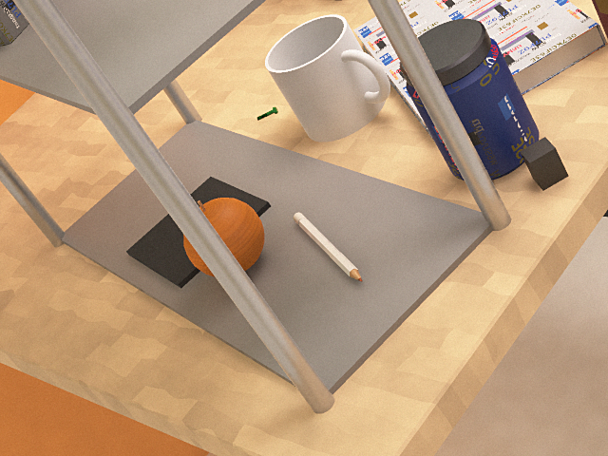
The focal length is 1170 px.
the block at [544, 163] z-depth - 33.8 inches
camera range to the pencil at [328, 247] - 36.5 inches
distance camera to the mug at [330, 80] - 40.9 inches
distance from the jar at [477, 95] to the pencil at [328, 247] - 6.7 inches
